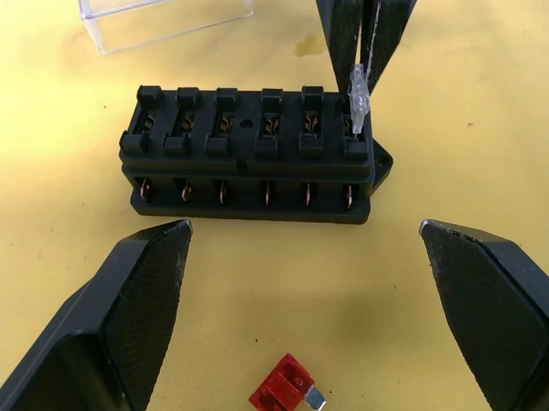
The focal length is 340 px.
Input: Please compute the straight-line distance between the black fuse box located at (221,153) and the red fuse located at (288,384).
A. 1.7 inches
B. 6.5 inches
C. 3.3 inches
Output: C. 3.3 inches
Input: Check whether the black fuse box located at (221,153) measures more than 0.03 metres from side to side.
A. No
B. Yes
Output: B. Yes
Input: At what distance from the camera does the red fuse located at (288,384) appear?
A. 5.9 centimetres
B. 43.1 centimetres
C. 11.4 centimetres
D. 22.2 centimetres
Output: C. 11.4 centimetres
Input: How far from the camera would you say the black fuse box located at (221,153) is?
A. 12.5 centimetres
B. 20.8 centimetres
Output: A. 12.5 centimetres
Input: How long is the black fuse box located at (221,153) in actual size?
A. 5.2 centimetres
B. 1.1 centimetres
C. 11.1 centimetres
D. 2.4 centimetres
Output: C. 11.1 centimetres
